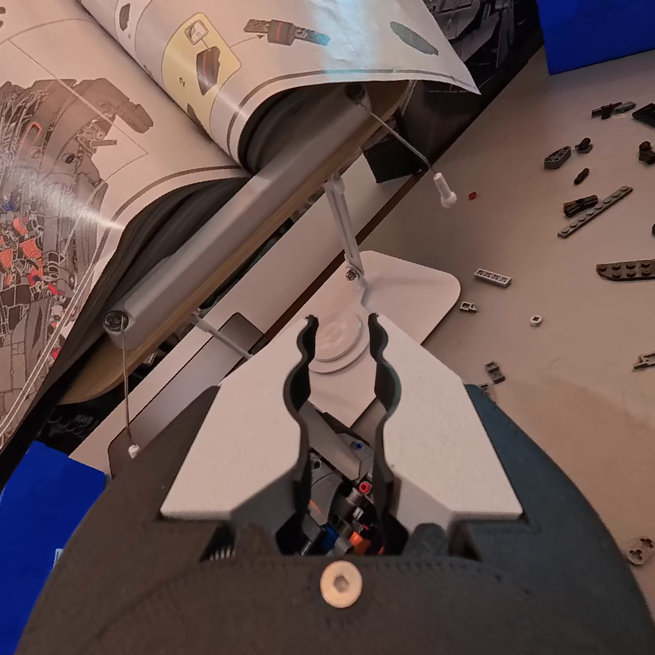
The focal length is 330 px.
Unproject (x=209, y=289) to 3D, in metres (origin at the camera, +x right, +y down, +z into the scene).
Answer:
(-0.072, -0.023, 0.212)

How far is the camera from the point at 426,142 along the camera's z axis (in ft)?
1.476

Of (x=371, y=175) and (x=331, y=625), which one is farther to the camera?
(x=371, y=175)

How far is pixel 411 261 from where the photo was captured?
365 millimetres

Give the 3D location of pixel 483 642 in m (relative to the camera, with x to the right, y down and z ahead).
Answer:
(0.020, 0.041, 0.039)

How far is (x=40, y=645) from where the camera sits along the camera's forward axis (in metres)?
0.045

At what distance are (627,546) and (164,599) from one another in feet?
0.707

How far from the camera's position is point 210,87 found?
0.172 metres

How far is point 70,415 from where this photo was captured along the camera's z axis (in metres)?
1.615

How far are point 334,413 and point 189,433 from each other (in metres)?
0.221

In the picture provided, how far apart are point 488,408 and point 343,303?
29.3cm

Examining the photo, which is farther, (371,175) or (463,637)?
(371,175)

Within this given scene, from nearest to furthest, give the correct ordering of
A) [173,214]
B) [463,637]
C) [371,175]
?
[463,637] → [173,214] → [371,175]

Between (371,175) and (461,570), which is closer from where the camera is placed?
(461,570)

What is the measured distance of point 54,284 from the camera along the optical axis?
0.554 ft

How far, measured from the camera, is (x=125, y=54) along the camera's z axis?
8.04 inches

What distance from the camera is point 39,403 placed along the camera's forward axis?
0.191 metres

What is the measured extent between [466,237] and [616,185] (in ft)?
0.410

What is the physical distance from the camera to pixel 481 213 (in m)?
0.353

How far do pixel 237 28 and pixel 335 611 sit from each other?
228 millimetres

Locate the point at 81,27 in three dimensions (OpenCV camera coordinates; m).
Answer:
(-0.132, -0.161, 0.201)

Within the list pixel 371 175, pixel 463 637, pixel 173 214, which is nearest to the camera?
pixel 463 637
